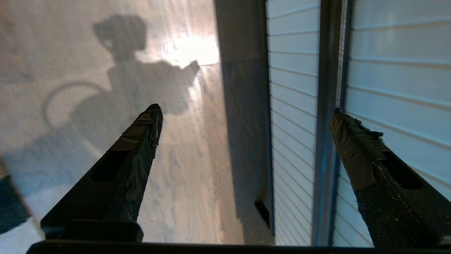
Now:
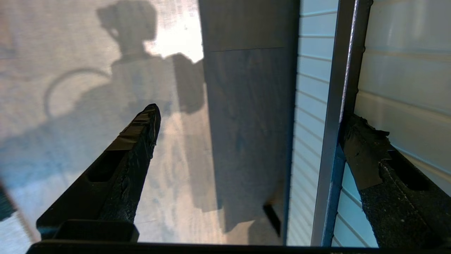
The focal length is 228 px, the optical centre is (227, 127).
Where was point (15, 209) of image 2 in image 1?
[30, 214]
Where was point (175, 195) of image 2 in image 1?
[173, 195]
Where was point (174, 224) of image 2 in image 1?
[174, 223]
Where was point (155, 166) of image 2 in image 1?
[154, 170]
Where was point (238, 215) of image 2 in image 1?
[232, 212]
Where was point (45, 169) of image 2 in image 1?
[56, 177]
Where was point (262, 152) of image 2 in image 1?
[250, 153]
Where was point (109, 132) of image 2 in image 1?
[112, 141]
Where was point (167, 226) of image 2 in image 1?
[167, 225]
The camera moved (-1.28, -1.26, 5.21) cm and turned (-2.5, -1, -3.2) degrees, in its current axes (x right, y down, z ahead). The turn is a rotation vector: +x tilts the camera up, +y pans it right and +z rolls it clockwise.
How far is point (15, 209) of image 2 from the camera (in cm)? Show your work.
Same point in image 1: (30, 214)
Lens distortion: small
With the camera's turn undone = (30, 214) rotated by (2.5, 1, 3.2) degrees = (35, 191)
Shift in x = 35 - 15 = 20 px
Pixels from centre = 35 - 227 = -192 px
Depth = (focal length × move right - pixels from centre × move ahead) / shift = (228 × (-1.28) - (-192) × 5.21) / 20 = (-291.84 - (-1000.32)) / 20 = 708.48 / 20 = 35.4 cm
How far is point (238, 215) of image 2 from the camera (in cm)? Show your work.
Same point in image 1: (232, 212)
Lens distortion: small
With the camera's turn undone = (232, 212) rotated by (2.5, 1, 3.2) degrees = (231, 201)
Shift in y = 201 - 215 = -14 px
Pixels from centre = 201 - 127 = 74 px
Depth = (focal length × move down - pixels from centre × move ahead) / shift = (228 × (-1.26) - 74 × 5.21) / (-14) = (-287.28 - 385.54) / (-14) = -672.82 / (-14) = 48.1 cm
